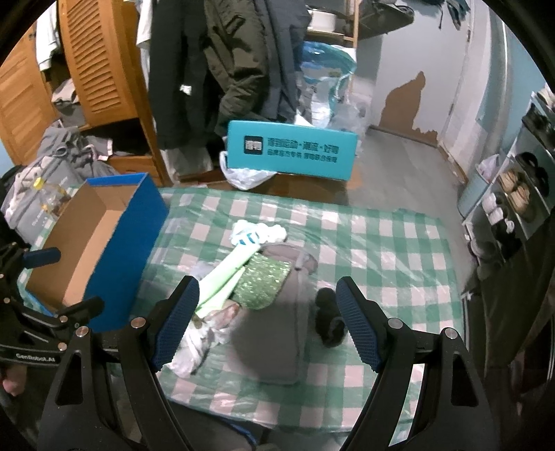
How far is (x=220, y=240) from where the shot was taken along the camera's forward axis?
0.39 metres

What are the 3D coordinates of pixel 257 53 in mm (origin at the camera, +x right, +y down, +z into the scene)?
(-26, -393, 377)

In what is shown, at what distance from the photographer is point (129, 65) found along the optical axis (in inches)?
19.39

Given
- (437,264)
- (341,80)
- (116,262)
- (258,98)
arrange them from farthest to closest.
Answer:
(258,98)
(341,80)
(437,264)
(116,262)

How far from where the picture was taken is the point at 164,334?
69 mm

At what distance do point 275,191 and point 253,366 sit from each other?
0.50m

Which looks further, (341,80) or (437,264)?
(341,80)

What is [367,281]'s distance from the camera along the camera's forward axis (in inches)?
13.20

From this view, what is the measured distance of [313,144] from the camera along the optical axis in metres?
0.52

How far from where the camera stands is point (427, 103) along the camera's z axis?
1067 millimetres

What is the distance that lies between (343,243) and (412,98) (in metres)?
1.50

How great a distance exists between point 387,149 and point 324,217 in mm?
1202

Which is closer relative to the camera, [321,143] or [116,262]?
[116,262]

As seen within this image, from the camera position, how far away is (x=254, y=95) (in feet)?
1.54

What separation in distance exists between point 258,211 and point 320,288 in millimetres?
188

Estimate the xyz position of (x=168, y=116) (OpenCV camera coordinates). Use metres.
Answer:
(-0.309, -0.333, 0.551)

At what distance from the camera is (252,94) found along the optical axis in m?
0.47

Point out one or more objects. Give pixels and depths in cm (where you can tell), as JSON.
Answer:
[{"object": "black sock ball", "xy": [327, 321], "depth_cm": 27.1}, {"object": "teal shoebox", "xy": [291, 151], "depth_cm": 53.2}, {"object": "grey cloth", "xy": [274, 333], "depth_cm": 26.7}, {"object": "wooden wardrobe", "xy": [90, 62]}]
